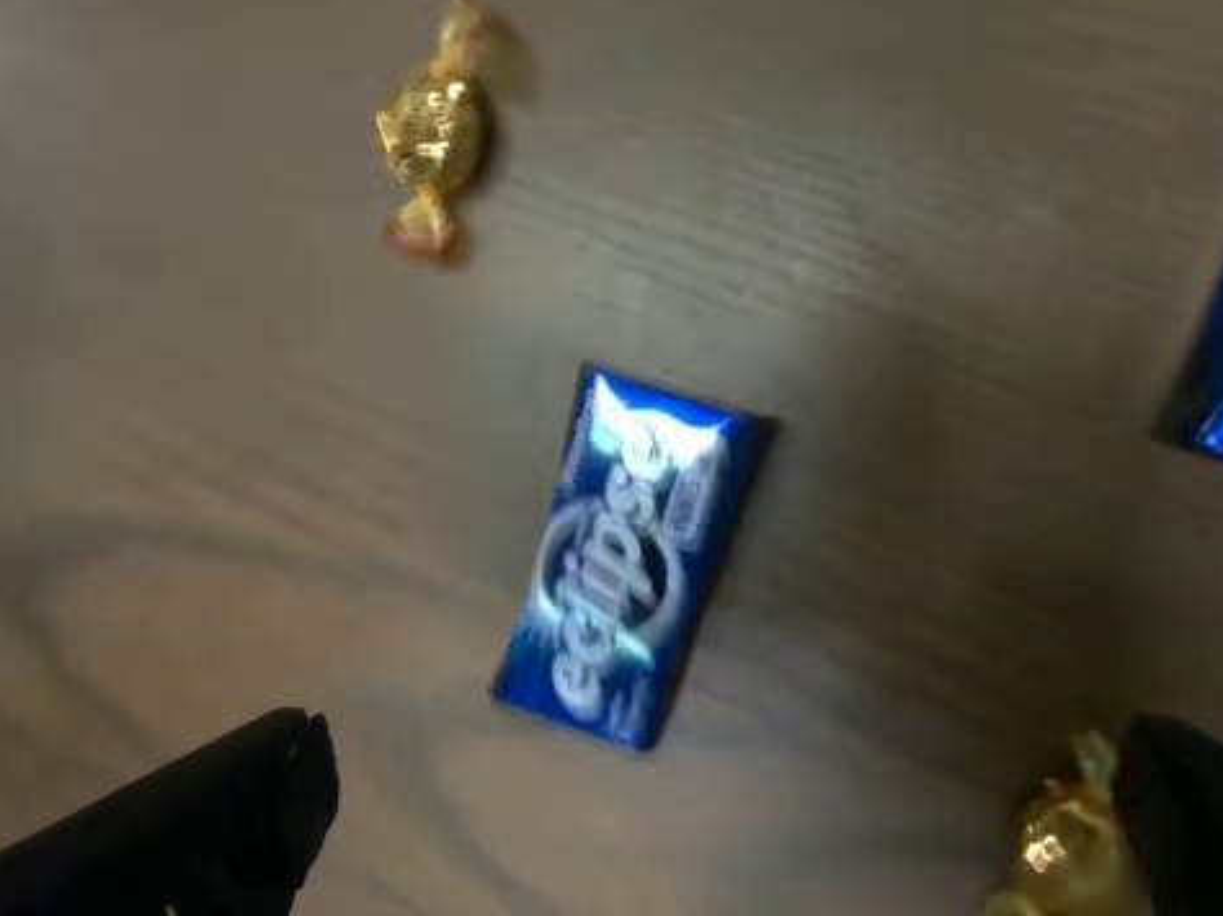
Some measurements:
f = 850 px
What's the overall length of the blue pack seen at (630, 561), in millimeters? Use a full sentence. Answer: The true length of the blue pack seen at (630, 561), not its pixel size, is 79 mm.
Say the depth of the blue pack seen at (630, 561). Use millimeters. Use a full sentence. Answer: In camera coordinates, the blue pack seen at (630, 561) has a depth of 179 mm.
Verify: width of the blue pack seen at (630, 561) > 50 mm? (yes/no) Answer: no
